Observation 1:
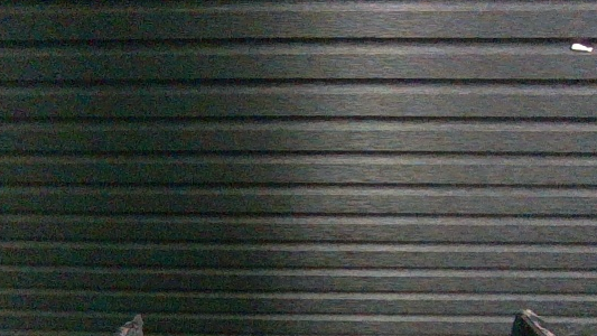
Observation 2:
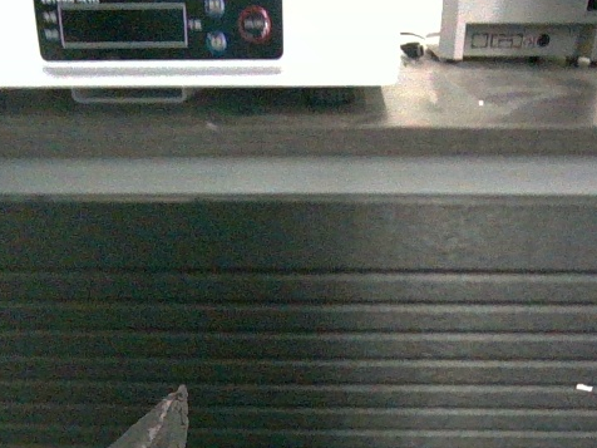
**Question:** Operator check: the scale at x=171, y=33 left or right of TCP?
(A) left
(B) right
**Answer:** A

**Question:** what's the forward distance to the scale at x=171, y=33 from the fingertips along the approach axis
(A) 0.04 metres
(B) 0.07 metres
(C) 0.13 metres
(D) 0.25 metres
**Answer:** D

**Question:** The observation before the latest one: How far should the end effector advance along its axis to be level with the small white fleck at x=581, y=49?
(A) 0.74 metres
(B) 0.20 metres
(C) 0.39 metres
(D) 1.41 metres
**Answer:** B

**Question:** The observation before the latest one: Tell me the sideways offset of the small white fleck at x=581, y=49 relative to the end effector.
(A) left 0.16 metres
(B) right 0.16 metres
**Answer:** B

